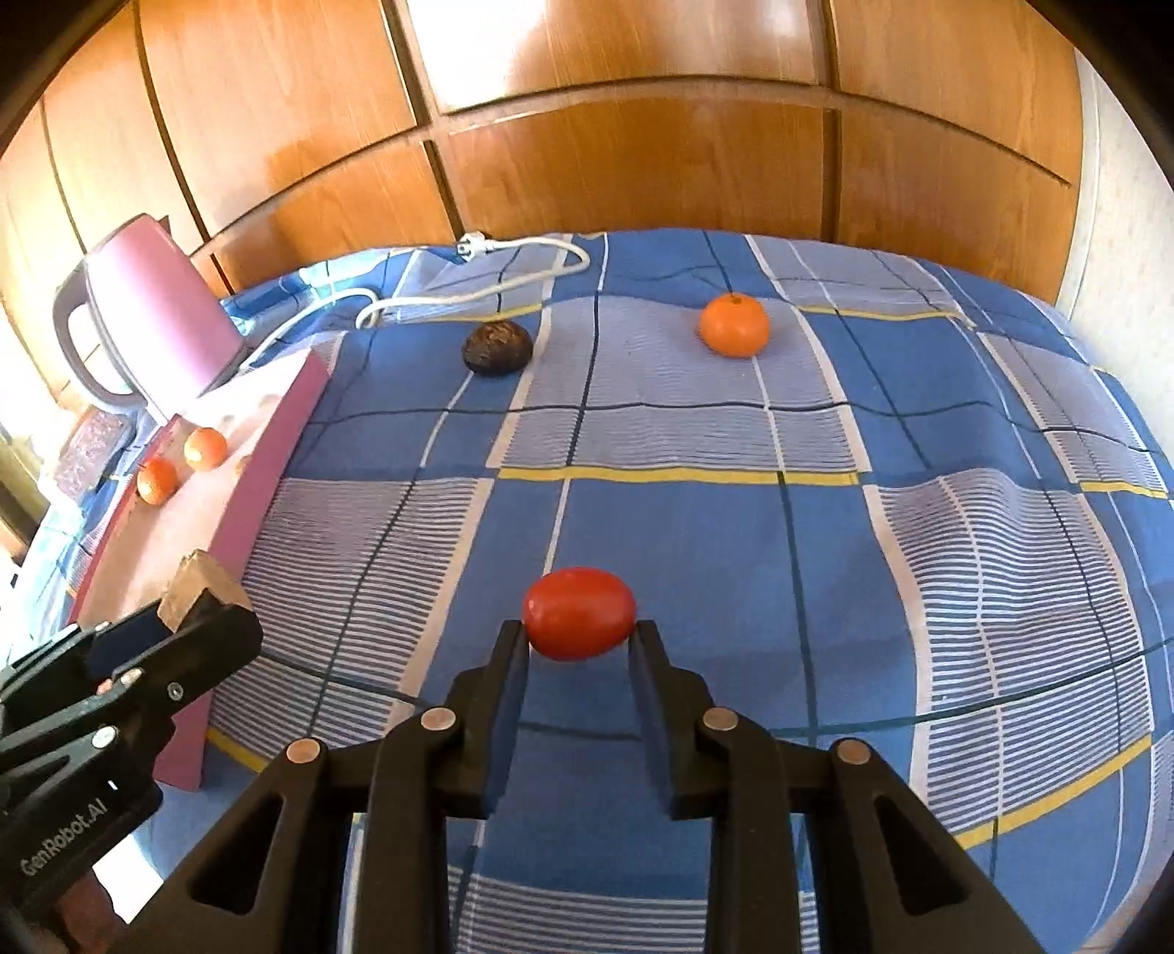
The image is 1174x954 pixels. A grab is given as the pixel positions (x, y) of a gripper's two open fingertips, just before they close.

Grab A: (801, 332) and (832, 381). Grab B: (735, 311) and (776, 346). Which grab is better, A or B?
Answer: B

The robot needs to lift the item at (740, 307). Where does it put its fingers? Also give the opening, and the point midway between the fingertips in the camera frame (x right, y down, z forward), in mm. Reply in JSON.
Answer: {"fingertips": [[668, 324], [801, 338]], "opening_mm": 77, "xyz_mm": [89, -103, 230]}

